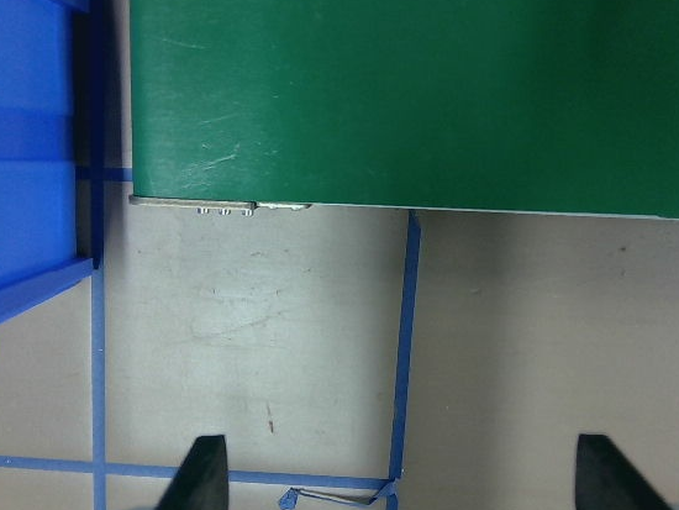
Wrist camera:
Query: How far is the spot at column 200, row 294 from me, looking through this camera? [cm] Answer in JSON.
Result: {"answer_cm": 44.6}
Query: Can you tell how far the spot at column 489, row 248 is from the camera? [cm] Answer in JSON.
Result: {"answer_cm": 43.1}
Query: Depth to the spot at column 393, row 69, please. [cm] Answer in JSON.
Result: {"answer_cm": 34.6}
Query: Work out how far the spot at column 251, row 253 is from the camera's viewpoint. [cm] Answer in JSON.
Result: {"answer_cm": 43.9}
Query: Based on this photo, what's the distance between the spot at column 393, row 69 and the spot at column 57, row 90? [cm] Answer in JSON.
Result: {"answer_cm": 22.9}
